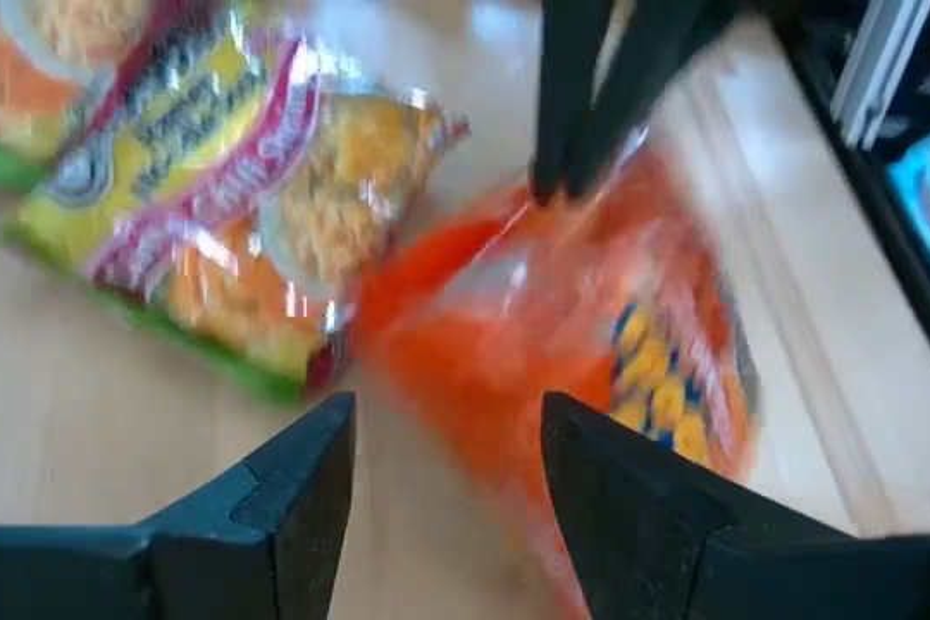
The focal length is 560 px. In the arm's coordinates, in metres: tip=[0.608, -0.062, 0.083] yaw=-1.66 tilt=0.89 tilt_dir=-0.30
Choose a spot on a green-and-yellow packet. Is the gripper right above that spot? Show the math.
Green-and-yellow packet: pixel (226, 190)
Going straight down, the gripper lands at: (369, 492)
Offset right in the picture ≈ -0.053 m
Offset up in the picture ≈ 0.080 m
Picture right, in the arm's axes = (cos(yaw), sin(yaw)) = (cos(-1.66), sin(-1.66)) = (-0.089, -0.996)
Picture up, in the arm's axes = (-sin(yaw), cos(yaw)) = (0.996, -0.089)
Move = offset right * picture right + offset up * picture up = -0.053 * (-0.089, -0.996) + 0.080 * (0.996, -0.089) = (0.084, 0.046) m
New position = tip + move = (0.608, -0.062) + (0.084, 0.046) = (0.692, -0.016) m
Length of the move = sqrt(0.084^2 + 0.046^2) = 0.096 m
Lined up (within 0.02 m)? 0.096 >= 0.02, so no
